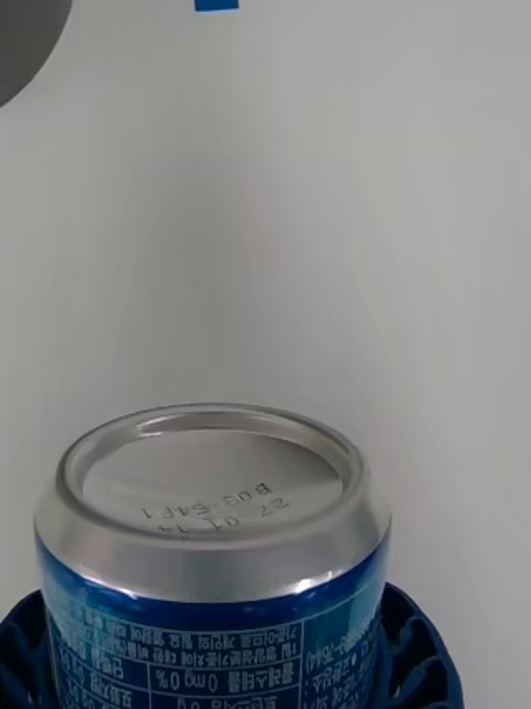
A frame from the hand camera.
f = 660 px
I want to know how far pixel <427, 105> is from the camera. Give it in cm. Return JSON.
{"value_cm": 28.0}
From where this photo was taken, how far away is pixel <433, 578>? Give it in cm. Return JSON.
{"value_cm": 23.8}
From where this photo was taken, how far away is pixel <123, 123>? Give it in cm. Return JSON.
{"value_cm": 26.8}
